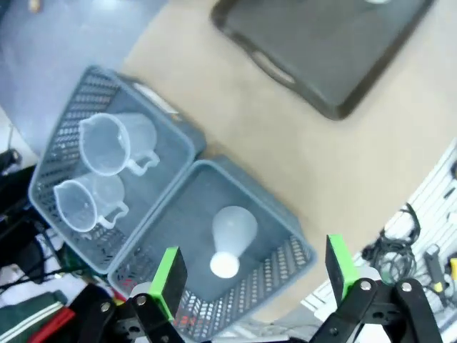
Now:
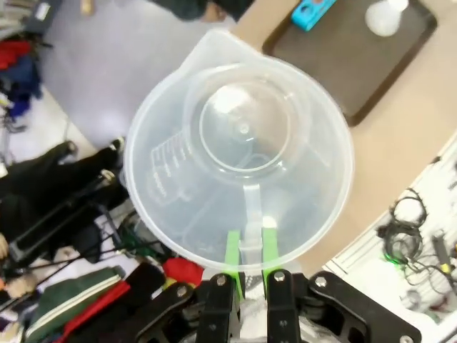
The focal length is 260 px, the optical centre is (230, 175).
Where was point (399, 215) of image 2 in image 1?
[389, 232]
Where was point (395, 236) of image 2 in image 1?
[385, 256]
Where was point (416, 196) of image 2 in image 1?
[409, 208]
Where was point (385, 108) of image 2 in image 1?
[380, 97]
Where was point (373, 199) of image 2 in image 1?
[363, 217]
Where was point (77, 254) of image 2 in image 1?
[22, 272]
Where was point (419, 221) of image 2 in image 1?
[411, 238]
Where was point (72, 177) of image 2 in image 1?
[9, 189]
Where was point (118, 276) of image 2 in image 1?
[59, 303]
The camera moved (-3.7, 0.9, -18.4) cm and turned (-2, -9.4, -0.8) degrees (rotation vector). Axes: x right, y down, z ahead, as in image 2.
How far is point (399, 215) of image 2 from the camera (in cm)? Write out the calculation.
Match in image 1: (389, 232)
Lens distortion: too large to triangulate
Depth by eye ≈ 69.6 cm
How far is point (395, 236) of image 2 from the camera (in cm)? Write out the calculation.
Match in image 1: (385, 256)
Lens distortion: too large to triangulate
Depth by eye ≈ 69.7 cm
